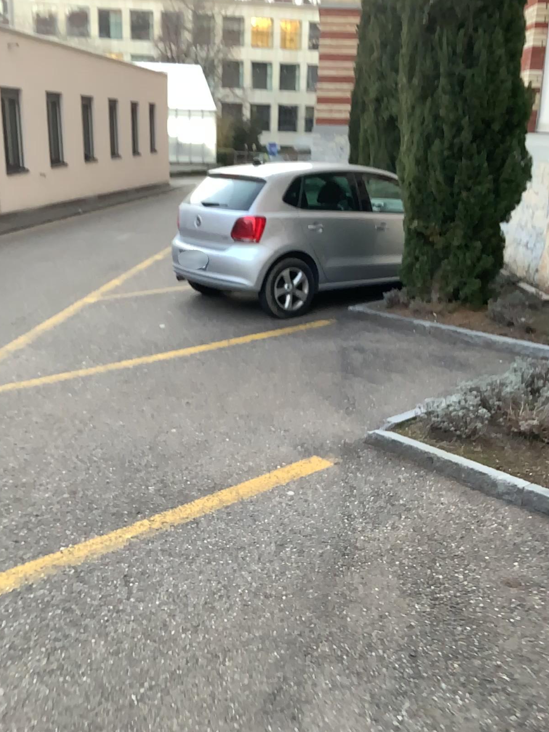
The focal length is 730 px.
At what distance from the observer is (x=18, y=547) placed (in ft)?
9.59

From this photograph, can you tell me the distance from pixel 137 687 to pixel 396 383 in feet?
10.1

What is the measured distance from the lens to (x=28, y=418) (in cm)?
426

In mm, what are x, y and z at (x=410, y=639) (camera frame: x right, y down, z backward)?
(450, 906, -2418)

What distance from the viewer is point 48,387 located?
4.76m

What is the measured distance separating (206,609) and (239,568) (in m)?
0.29

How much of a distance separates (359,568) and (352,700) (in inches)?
28.0

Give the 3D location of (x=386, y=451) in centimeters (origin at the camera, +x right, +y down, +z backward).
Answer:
(59, 46, -386)

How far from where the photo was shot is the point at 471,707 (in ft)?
6.98

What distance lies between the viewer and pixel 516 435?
3889 millimetres

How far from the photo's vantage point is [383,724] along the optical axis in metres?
2.07

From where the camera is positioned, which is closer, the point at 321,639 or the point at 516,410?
the point at 321,639

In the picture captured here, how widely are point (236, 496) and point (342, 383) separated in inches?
67.7

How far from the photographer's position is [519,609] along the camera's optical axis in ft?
8.44

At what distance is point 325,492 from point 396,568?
0.68 meters

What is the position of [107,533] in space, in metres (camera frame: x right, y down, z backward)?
(-0.68, 0.68, -2.95)

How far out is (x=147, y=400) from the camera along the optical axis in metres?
4.58

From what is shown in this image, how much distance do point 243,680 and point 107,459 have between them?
1.76 m

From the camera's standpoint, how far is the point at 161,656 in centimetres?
232
